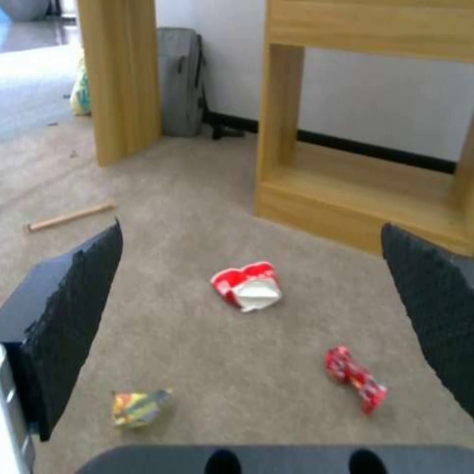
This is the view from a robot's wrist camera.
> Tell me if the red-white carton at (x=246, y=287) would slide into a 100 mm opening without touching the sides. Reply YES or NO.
NO
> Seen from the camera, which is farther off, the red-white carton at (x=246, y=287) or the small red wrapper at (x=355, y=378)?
the red-white carton
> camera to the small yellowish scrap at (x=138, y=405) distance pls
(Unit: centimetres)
~50.1 cm
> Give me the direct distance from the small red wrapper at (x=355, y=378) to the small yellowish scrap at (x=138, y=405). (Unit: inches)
~14.5 in
